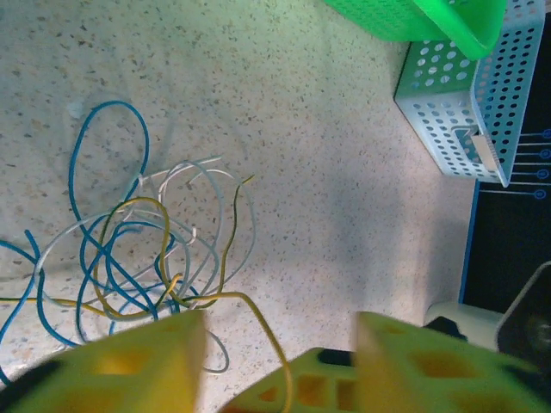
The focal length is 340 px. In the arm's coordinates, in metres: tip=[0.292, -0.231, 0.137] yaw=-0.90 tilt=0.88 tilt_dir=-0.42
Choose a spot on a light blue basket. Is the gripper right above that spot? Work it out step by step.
Light blue basket: at (454, 98)
Going straight down, the gripper lands at: (112, 252)
Offset right in the image ≈ 0.300 m
Offset up in the image ≈ 0.113 m
Image right, in the arm's axes = (cos(yaw), sin(yaw)) = (cos(-0.90), sin(-0.90)) = (0.622, -0.783)
Image up, in the arm's axes = (-sin(yaw), cos(yaw)) = (0.783, 0.622)
Move = offset right × image right + offset up × image up = 0.300 × (0.622, -0.783) + 0.113 × (0.783, 0.622) = (0.275, -0.165) m
Goal = tip + move = (0.292, -0.231) + (0.275, -0.165) = (0.567, -0.396) m
Distance to move = √(0.275² + (-0.165)²) = 0.321 m
Lined up (within 0.02 m)? 0.321 ≥ 0.02, so no
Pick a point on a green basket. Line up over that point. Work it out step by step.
Green basket: at (381, 15)
Going straight down, the gripper lands at: (112, 252)
Offset right in the image ≈ 0.190 m
Offset up in the image ≈ 0.163 m
Image right, in the arm's axes = (cos(yaw), sin(yaw)) = (cos(-0.90), sin(-0.90)) = (0.622, -0.783)
Image up, in the arm's axes = (-sin(yaw), cos(yaw)) = (0.783, 0.622)
Move = offset right × image right + offset up × image up = 0.190 × (0.622, -0.783) + 0.163 × (0.783, 0.622) = (0.246, -0.047) m
Goal = tip + move = (0.292, -0.231) + (0.246, -0.047) = (0.538, -0.278) m
Distance to move = √(0.246² + (-0.047)²) = 0.250 m
Lined up to begin with (within 0.02 m)? 0.250 ≥ 0.02, so no
